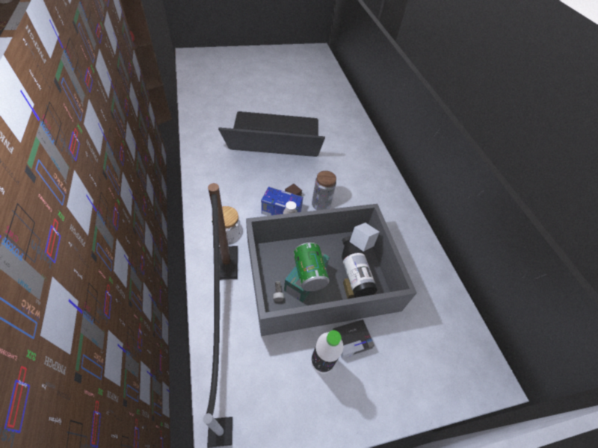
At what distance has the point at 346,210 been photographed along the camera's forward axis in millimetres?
1014

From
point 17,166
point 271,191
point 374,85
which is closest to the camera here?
point 17,166

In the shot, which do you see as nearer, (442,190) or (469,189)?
(469,189)

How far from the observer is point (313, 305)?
82.6 cm

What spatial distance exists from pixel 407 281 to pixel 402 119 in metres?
0.68

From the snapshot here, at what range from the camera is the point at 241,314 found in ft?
3.02

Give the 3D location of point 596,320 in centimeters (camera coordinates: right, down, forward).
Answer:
(59.7, 19.5, 68.6)

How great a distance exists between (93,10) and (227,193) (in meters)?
0.73

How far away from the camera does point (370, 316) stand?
0.94 meters

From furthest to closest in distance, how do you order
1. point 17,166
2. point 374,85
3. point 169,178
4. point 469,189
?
point 169,178, point 374,85, point 469,189, point 17,166

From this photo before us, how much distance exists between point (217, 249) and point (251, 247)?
0.16 m

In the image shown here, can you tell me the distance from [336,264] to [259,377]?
0.38 meters

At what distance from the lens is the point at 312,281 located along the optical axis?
850 millimetres

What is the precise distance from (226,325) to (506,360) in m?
0.77

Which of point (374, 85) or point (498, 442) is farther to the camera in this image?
point (374, 85)

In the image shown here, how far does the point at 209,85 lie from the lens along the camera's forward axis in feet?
5.09

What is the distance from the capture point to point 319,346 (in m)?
0.75

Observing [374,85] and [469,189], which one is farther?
[374,85]

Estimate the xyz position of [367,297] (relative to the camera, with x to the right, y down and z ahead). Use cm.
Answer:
(17.0, 18.3, 85.0)

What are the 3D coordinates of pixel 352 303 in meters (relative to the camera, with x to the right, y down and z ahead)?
(0.131, 0.195, 0.837)

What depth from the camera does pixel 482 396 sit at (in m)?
0.85

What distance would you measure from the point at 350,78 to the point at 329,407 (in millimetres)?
1471

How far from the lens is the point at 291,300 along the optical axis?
3.132 feet
